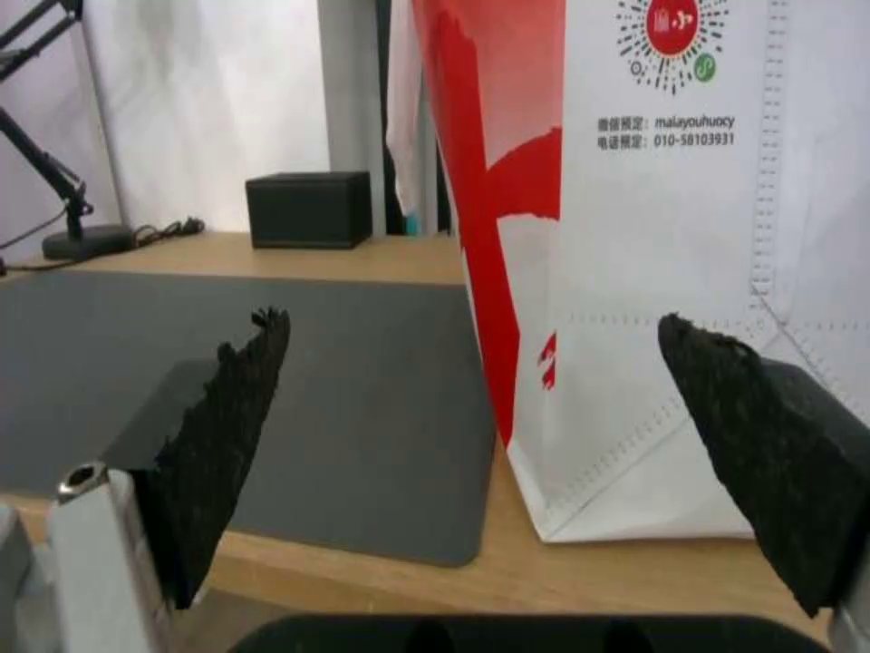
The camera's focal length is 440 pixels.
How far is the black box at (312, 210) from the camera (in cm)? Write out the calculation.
Actual size ≈ 22.2 cm
Edges: (249, 212), (370, 209)
Size in pixels = √((370 − 249)² + (212 − 209)²) = 121 px
Distance = focal length × actual size / size in pixels = 440 × 22.2 / 121 = 80.7 cm
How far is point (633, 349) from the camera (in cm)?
22.8
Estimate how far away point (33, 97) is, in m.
0.967
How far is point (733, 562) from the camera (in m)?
0.246
